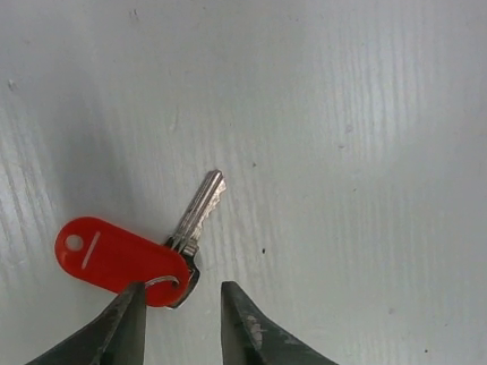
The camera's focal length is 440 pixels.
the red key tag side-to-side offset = 1 inch to the left
